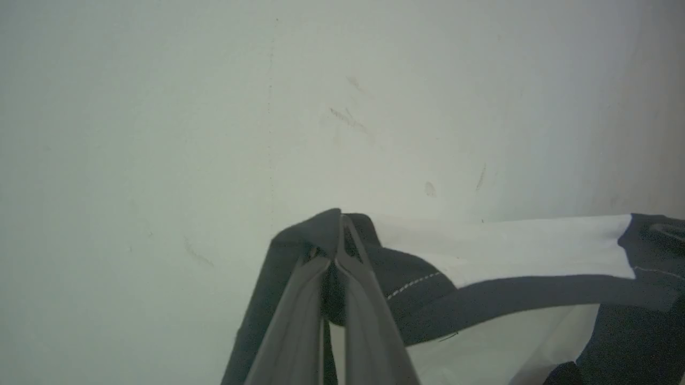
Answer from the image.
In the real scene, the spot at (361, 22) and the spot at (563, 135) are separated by 23.4 centimeters, point to point.
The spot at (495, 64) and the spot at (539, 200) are 15.6 centimeters apart.
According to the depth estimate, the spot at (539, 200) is 27.7 centimeters from the camera.
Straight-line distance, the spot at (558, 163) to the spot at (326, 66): 26.2 centimeters.
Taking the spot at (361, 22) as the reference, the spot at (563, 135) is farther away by 7.1 centimeters.
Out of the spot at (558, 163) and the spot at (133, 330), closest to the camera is the spot at (133, 330).
